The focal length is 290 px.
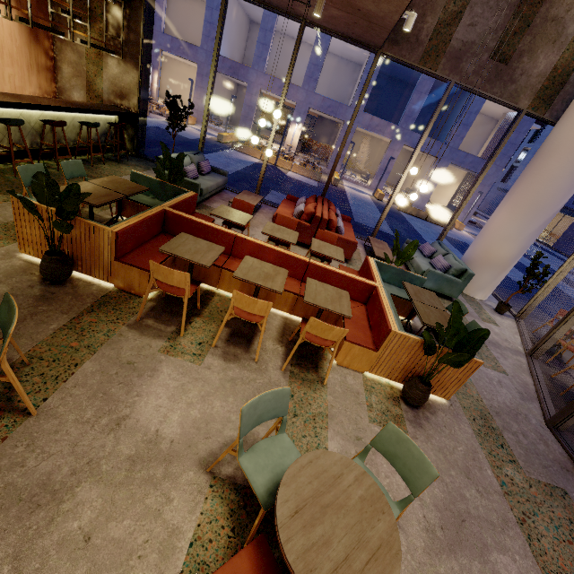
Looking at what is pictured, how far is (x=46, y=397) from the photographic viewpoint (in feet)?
7.87

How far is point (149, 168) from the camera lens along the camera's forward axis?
8453mm

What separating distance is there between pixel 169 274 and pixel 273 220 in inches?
173

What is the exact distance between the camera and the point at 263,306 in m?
3.15

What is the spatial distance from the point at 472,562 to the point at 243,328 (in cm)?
315

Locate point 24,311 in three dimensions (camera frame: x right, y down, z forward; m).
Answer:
(-2.76, 0.26, 3.02)

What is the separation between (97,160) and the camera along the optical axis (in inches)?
297

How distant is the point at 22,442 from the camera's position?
2098 millimetres

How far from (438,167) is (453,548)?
26160mm

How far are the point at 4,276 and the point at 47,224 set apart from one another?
2.46ft

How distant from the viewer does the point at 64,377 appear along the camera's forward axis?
259 cm

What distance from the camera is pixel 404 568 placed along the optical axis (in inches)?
87.1

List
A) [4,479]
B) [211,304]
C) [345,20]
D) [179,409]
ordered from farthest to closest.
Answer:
[345,20] → [211,304] → [179,409] → [4,479]

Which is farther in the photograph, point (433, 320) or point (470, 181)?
point (470, 181)

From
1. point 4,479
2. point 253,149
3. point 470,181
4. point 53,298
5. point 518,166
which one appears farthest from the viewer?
point 518,166

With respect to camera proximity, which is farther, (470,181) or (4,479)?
(470,181)

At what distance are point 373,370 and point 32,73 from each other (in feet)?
36.3

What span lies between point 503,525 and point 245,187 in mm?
11591

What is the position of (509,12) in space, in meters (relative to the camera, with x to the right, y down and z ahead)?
(5.04, -6.22, 6.50)

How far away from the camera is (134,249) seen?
3.85 metres

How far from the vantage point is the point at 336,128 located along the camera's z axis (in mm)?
29656

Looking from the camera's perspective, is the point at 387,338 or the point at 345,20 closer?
the point at 387,338

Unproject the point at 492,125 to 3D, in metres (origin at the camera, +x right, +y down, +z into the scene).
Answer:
(20.01, -15.74, 27.91)
